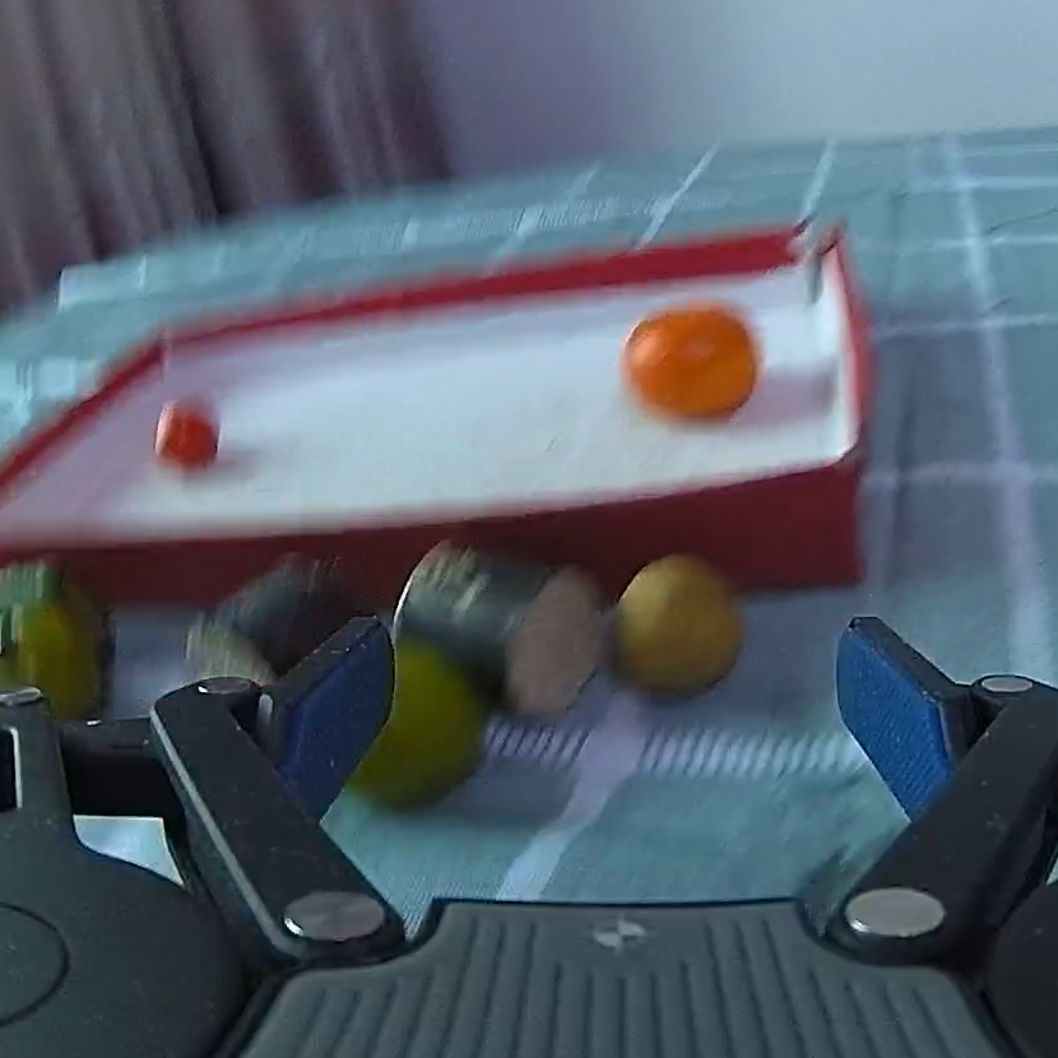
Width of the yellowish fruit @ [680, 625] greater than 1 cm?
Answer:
yes
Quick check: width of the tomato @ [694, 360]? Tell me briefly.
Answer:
Around 4.5 cm across.
